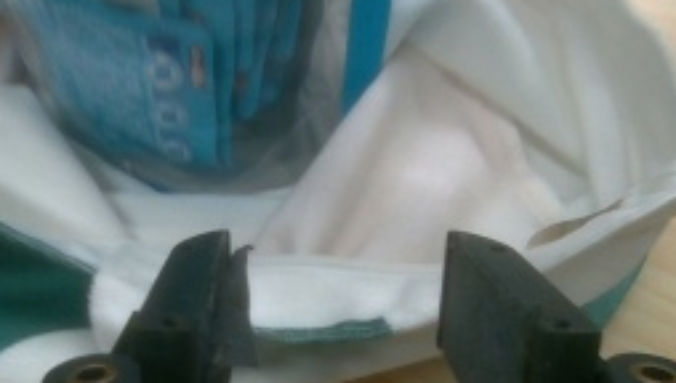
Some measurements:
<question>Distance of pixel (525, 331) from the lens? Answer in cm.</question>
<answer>7.4 centimetres</answer>
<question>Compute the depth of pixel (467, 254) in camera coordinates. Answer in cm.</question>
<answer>9.2 centimetres</answer>
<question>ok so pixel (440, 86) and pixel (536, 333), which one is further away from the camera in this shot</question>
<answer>pixel (440, 86)</answer>
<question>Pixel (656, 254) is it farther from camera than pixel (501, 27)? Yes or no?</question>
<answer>no</answer>
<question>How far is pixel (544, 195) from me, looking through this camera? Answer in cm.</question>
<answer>22.3 centimetres</answer>
